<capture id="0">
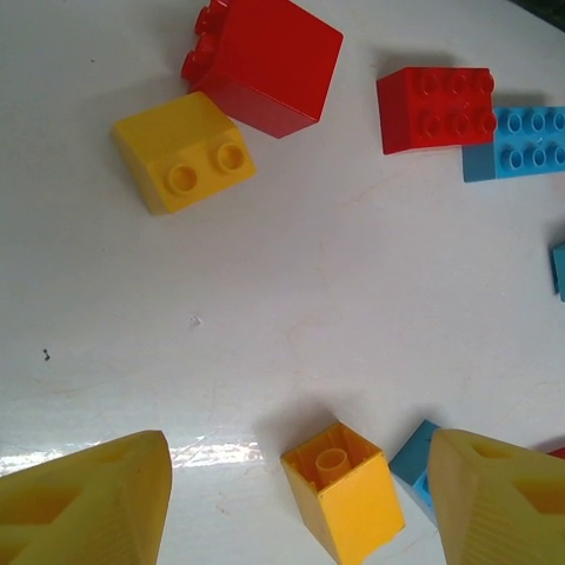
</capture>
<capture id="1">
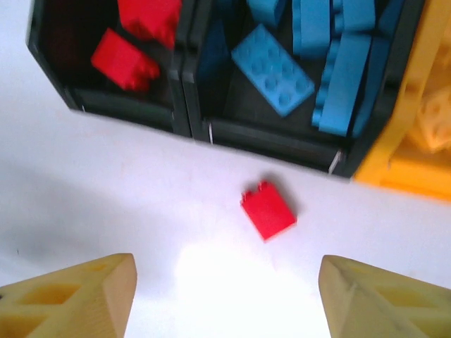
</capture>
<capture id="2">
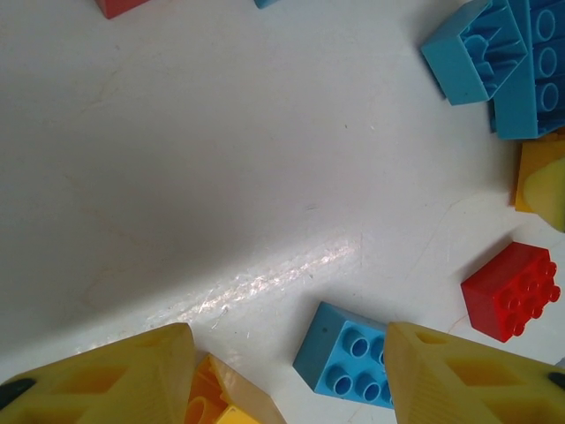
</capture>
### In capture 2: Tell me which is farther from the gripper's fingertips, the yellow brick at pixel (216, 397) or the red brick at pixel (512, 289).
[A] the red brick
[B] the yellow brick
A

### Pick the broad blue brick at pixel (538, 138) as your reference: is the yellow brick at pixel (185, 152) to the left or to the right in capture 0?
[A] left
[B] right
A

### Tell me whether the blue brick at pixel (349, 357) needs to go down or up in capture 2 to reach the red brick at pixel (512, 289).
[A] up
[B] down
A

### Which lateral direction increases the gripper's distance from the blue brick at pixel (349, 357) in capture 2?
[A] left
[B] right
A

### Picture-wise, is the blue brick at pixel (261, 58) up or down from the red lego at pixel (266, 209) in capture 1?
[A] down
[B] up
B

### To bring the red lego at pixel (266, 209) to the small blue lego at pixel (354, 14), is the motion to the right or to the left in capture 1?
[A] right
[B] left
A

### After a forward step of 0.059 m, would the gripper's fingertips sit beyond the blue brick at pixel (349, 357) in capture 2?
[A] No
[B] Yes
B

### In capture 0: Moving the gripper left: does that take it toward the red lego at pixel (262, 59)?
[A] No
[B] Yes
B

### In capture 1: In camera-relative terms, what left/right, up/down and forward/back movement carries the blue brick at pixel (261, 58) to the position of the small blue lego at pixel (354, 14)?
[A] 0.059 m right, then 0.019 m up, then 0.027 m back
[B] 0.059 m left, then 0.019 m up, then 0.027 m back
A

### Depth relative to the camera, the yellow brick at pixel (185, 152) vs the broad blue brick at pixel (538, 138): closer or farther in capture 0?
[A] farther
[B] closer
B

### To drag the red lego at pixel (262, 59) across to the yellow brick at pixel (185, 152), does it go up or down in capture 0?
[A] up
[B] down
B

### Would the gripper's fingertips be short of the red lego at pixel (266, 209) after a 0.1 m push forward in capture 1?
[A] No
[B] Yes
B

